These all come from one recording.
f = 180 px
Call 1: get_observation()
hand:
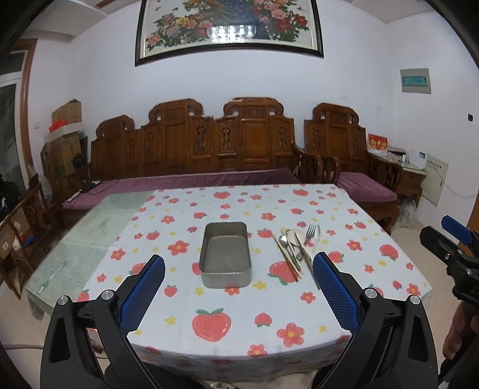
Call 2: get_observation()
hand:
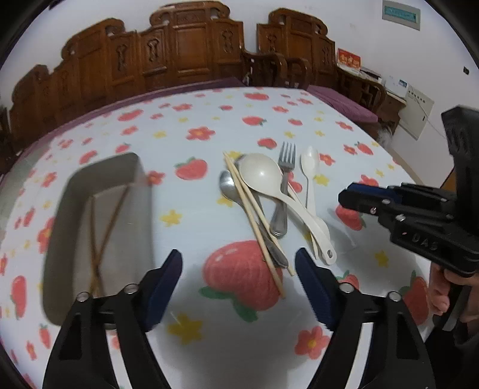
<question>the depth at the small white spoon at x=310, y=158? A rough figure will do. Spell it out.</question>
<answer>One foot</answer>
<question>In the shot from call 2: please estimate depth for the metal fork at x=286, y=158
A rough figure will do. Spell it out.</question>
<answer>One foot</answer>
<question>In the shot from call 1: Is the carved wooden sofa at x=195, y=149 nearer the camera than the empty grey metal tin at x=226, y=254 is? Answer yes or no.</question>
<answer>No</answer>
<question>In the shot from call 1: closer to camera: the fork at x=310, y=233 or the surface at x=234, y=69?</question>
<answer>The fork at x=310, y=233</answer>
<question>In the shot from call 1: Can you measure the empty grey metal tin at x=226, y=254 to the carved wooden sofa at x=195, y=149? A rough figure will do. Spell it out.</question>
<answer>Four feet</answer>
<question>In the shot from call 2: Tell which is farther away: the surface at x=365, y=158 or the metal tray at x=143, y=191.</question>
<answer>The surface at x=365, y=158</answer>
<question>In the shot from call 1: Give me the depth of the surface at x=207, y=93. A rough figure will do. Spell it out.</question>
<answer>Five feet</answer>
